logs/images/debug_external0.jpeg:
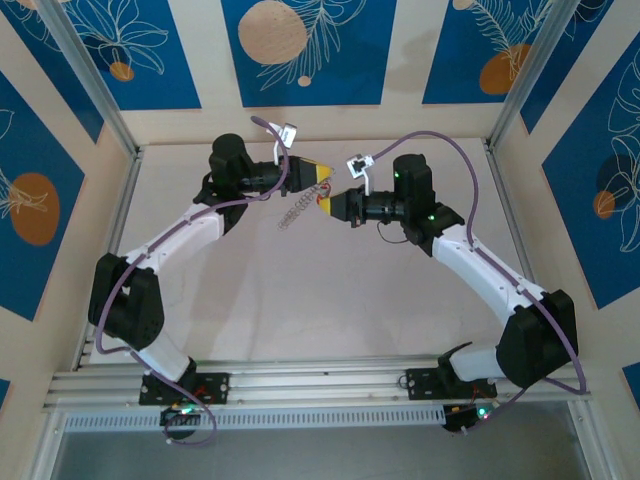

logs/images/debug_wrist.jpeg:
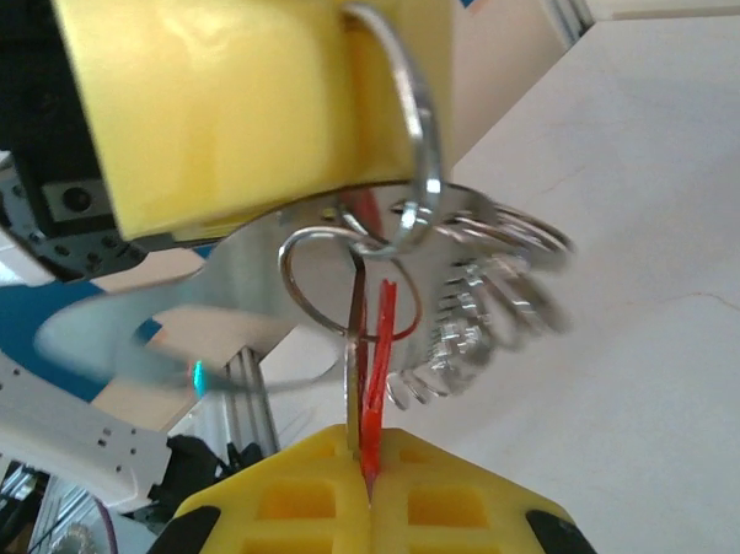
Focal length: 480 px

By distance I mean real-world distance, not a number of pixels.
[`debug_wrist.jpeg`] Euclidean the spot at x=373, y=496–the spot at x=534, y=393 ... 376 millimeters.
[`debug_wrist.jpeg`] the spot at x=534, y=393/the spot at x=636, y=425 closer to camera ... The spot at x=636, y=425.
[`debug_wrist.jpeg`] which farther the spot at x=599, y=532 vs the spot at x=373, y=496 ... The spot at x=599, y=532.
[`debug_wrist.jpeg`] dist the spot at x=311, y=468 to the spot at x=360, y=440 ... 9 millimeters.
